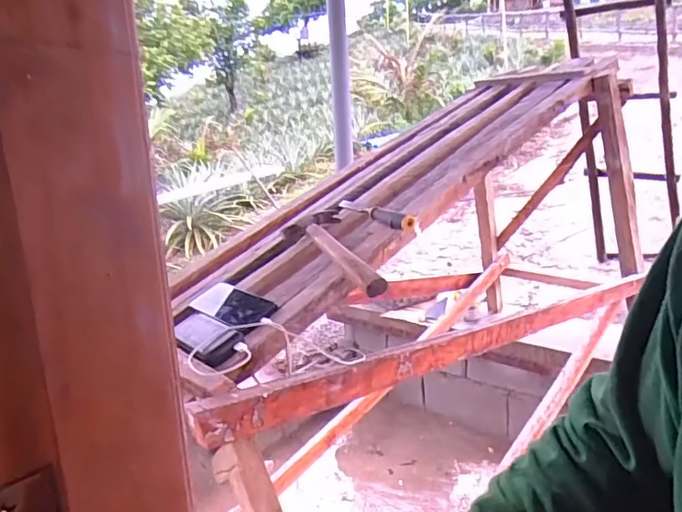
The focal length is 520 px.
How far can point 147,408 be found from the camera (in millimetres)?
298

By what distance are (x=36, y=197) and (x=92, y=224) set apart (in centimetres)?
2.8

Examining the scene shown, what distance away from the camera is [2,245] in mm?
232

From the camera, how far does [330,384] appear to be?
0.770 metres

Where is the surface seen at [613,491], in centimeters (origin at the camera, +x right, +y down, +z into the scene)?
(16.0, 13.8, 30.7)

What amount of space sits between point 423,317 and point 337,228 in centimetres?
129.2

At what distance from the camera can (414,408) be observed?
243.1 centimetres

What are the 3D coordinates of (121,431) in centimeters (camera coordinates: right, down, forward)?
(-12.1, 9.7, 28.5)

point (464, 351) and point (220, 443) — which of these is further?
point (464, 351)

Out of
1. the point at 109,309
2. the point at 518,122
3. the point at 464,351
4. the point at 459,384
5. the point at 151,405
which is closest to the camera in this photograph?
the point at 109,309

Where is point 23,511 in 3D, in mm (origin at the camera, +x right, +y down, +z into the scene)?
(-159, 128, 259)

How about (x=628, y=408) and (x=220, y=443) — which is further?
(x=220, y=443)

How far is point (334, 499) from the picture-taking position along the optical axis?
1.867 m

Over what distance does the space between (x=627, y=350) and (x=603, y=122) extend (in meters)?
1.415

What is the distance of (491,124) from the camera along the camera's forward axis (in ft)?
4.383

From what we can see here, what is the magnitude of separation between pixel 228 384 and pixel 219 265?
0.439 meters

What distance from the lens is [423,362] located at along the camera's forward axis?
91.0 centimetres

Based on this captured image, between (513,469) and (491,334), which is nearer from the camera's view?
(513,469)

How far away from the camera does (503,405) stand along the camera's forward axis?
7.816 ft

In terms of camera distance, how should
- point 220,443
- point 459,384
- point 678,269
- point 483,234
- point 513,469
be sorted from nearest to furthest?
point 678,269
point 513,469
point 220,443
point 483,234
point 459,384

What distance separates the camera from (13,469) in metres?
0.254

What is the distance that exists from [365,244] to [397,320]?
1377mm

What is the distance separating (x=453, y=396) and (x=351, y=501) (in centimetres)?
78.6
